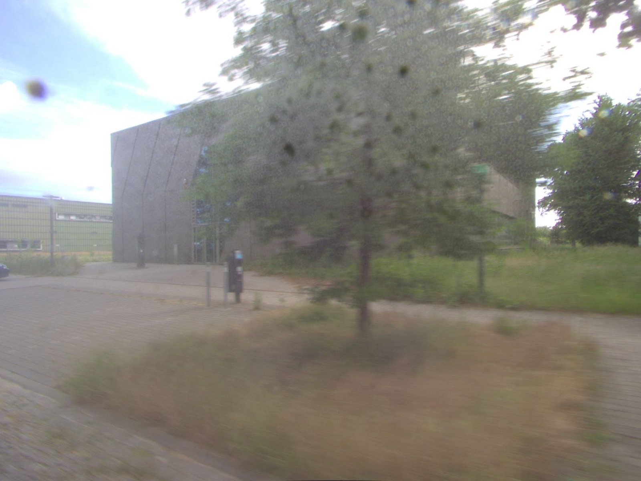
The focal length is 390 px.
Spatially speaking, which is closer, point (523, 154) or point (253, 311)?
point (523, 154)

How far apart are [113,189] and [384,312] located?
30.0 metres

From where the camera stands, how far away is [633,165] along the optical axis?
126 ft

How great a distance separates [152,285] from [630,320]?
47.5 ft

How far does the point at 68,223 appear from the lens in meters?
79.0

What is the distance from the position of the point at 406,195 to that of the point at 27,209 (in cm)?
8822

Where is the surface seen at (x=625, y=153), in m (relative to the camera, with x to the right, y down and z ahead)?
(30.70, -8.38, 38.69)

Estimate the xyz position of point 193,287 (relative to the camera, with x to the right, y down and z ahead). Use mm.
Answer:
(-4493, 1611, 14091)

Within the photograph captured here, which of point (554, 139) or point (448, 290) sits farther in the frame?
point (448, 290)

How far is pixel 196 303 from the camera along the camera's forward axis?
10.6m

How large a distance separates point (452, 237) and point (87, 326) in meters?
7.44

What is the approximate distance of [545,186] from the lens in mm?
4381

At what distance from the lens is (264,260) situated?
63.5 feet

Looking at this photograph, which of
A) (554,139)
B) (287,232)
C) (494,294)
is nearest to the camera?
(554,139)

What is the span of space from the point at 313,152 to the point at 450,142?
2.18 meters

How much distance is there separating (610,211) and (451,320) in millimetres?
39640

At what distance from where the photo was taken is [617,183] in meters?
38.5

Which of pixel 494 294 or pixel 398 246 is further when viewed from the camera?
pixel 494 294

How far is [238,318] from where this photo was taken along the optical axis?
858cm

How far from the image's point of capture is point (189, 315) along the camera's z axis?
358 inches

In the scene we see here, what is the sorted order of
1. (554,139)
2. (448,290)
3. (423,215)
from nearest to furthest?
(554,139), (423,215), (448,290)

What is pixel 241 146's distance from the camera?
4.66 m

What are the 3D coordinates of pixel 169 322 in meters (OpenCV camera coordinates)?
(-3.14, 1.65, 8.29)
